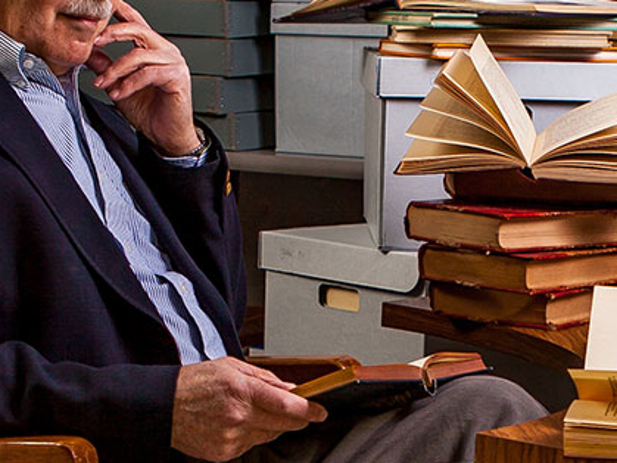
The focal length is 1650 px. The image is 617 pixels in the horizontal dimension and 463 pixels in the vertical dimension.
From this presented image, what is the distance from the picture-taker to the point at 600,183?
181 centimetres

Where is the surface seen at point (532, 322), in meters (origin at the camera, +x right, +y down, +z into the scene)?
(0.24, 0.10, 1.76)

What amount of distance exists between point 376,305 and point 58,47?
0.71 metres

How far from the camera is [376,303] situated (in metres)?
2.36

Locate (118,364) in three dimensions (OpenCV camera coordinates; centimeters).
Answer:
(-18, 13, 159)

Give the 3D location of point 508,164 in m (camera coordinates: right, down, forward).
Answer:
(0.22, -0.07, 1.80)

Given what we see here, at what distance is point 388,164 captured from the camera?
230 centimetres

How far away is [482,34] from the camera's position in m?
2.20

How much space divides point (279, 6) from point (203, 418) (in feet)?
5.55

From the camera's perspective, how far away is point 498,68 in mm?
1989

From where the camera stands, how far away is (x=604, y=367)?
1275mm

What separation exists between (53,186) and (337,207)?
1.58 meters

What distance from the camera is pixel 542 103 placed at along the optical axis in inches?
88.1

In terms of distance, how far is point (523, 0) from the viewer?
85.3 inches

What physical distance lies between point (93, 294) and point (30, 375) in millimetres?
181

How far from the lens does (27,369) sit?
1.53 meters
